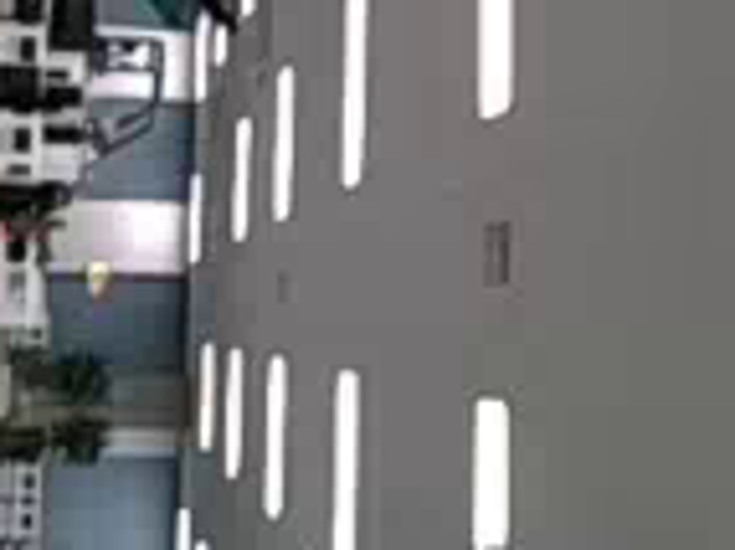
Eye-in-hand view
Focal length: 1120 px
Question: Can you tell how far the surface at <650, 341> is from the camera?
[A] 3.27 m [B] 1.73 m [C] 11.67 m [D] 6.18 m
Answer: A

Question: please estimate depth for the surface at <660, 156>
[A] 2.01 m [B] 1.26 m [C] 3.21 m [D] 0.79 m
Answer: C

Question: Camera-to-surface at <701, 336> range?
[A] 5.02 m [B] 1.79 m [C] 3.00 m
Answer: C

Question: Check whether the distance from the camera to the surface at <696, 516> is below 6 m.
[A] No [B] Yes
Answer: B

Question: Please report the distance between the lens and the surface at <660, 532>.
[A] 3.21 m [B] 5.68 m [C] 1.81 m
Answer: A

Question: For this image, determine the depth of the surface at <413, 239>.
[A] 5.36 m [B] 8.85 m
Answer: A

